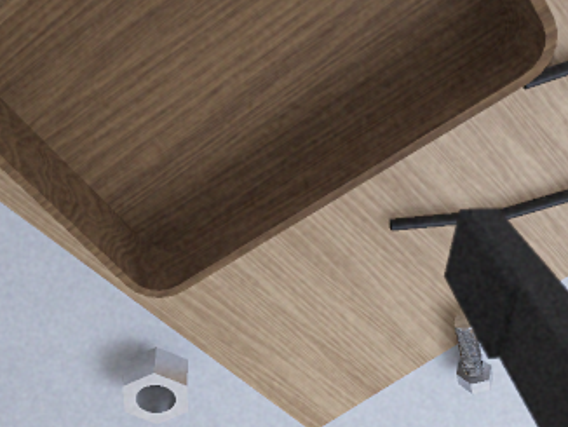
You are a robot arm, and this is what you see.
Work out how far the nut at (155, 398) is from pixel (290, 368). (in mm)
72
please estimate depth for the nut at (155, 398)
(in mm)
325
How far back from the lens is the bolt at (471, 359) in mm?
324
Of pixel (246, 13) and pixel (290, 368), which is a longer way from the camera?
pixel (290, 368)
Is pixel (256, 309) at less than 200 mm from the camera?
no
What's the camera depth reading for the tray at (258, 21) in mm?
223
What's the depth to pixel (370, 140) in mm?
243
